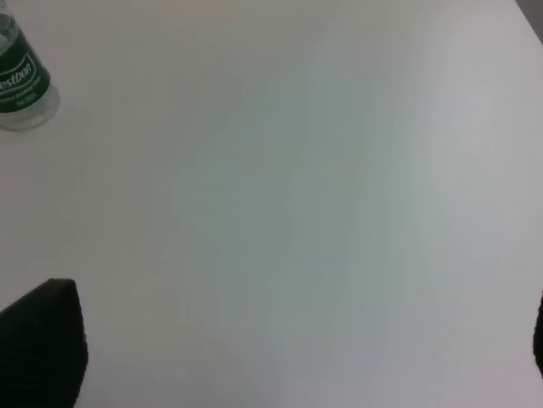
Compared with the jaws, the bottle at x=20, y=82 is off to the left.
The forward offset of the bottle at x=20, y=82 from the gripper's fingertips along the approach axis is 28.2cm.
